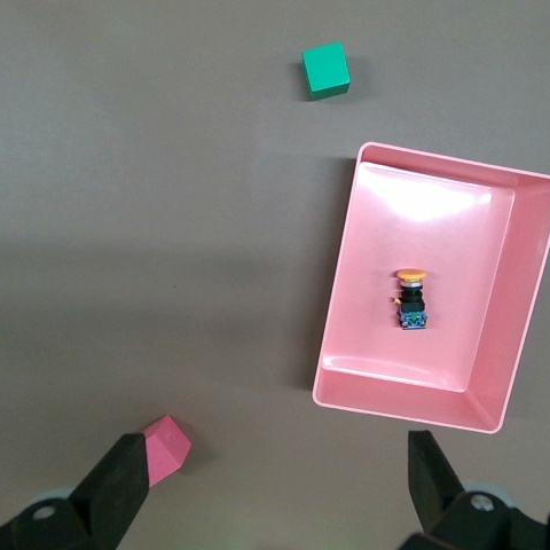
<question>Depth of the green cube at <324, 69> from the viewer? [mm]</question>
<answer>The camera is 541 millimeters from the green cube at <324, 69>.</answer>
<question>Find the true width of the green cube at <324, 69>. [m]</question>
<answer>It's about 0.05 meters across.</answer>
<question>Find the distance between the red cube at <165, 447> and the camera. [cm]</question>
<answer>The depth is 60 centimeters.</answer>
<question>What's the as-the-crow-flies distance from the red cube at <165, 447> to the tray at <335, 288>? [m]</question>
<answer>Around 0.32 meters, point to point.</answer>
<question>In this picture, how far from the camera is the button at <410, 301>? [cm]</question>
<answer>Close to 60 centimeters.</answer>
